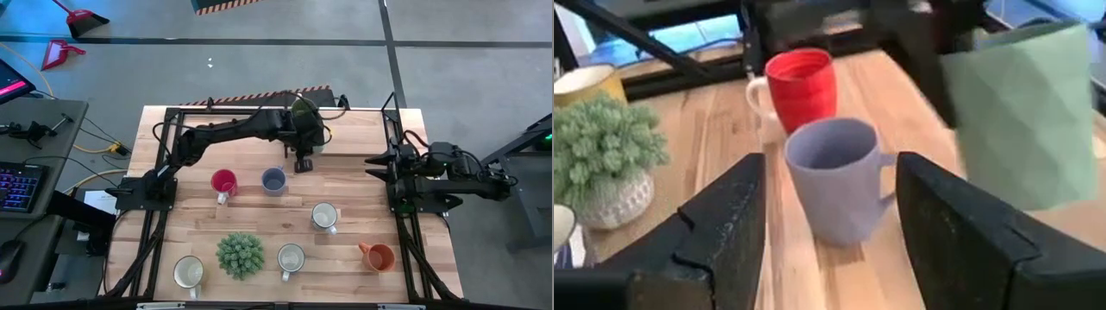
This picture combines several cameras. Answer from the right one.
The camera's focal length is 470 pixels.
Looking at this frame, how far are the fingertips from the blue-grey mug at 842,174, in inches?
11.5 in
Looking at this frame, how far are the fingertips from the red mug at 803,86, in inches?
17.4 in
